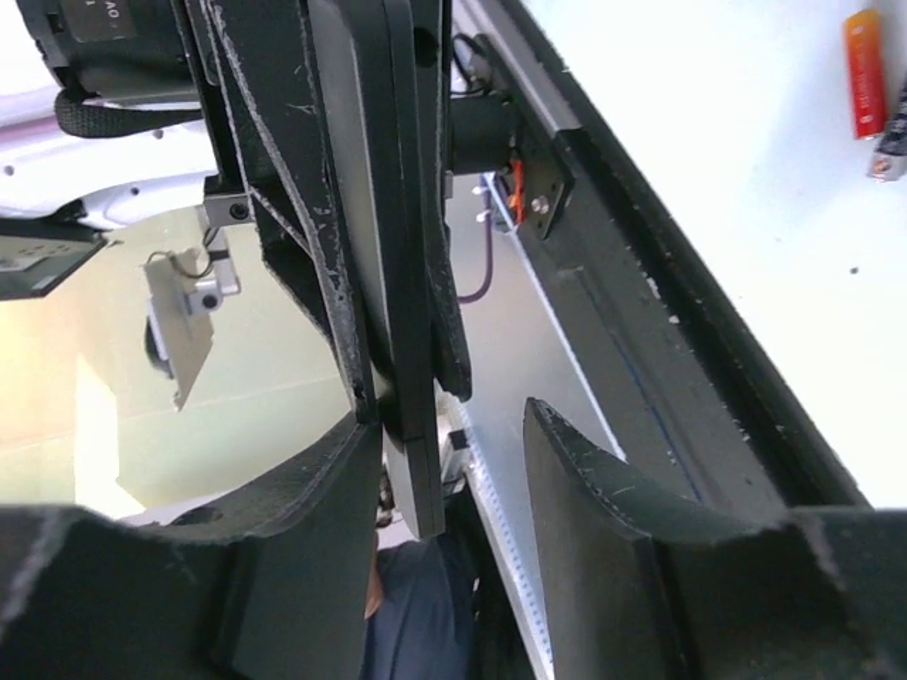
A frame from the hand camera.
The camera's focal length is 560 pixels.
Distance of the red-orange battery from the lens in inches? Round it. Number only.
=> 8
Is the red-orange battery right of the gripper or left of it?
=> right
